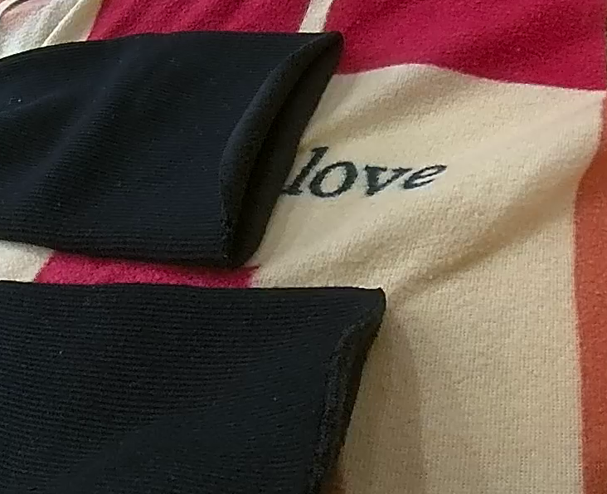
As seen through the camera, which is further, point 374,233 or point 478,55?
point 478,55

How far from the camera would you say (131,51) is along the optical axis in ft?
0.679

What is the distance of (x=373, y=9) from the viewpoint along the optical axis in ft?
0.641

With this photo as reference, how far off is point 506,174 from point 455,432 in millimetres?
82

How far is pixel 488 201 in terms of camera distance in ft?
0.468

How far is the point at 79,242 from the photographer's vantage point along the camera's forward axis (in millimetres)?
161

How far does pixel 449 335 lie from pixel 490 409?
0.071ft

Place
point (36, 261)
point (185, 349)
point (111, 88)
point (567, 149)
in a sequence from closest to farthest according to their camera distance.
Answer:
point (185, 349) → point (567, 149) → point (36, 261) → point (111, 88)

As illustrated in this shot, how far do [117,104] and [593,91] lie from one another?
0.181 metres

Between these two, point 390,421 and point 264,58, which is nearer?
point 390,421

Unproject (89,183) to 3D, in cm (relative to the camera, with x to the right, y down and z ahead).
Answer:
(-7.7, -2.4, 17.1)

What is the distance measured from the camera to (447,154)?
6.34 inches

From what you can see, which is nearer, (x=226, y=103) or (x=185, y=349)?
(x=185, y=349)

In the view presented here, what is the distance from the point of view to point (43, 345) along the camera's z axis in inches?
5.13

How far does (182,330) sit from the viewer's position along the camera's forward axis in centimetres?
12.6

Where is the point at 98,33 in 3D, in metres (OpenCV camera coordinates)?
(-0.108, -0.109, 0.231)

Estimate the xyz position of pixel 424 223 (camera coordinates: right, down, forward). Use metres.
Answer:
(0.034, -0.007, 0.144)

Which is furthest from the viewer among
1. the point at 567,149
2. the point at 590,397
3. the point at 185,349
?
the point at 567,149

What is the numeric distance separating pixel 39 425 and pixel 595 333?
0.145 metres

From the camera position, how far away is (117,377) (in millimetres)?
121

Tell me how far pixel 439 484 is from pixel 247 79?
0.475 feet

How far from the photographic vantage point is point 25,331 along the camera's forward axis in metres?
0.134

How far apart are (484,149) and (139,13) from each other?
17.9 cm
